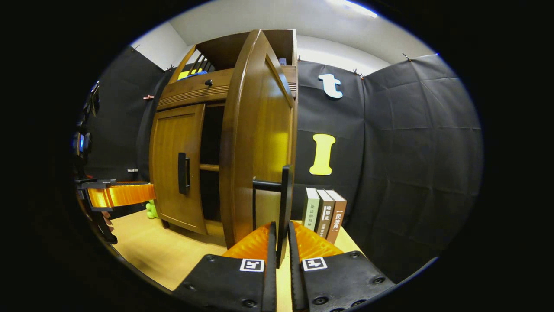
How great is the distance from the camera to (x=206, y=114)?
1.444 feet

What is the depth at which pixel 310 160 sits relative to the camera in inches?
38.06

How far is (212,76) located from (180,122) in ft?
0.72

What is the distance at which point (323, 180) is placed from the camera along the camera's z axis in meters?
0.97

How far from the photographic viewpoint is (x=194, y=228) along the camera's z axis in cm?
40.2

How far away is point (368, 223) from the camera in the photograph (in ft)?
2.46

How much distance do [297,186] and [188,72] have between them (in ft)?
4.80

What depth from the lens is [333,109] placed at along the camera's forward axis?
930 millimetres

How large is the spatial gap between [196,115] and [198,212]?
1.261 ft

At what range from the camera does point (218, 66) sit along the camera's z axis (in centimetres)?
75.9

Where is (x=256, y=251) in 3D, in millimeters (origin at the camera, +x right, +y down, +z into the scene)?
(-16, 78, 81)

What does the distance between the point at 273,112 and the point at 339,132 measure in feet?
2.85

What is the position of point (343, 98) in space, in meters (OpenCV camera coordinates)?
(0.521, -0.554, 0.922)

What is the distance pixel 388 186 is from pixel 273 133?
865mm

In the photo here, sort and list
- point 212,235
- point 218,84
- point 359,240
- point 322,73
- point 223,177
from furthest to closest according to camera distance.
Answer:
point 322,73 > point 359,240 > point 212,235 > point 218,84 > point 223,177

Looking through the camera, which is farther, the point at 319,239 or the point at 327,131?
the point at 327,131

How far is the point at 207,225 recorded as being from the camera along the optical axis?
0.44 m

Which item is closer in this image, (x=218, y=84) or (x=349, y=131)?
(x=218, y=84)

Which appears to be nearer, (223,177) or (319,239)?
(319,239)

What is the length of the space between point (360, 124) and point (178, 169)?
3.842 feet

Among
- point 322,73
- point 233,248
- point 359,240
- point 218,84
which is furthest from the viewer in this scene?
point 322,73

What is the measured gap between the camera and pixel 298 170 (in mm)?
979

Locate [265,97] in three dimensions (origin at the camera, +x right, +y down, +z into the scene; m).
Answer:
(-0.017, -0.101, 0.181)
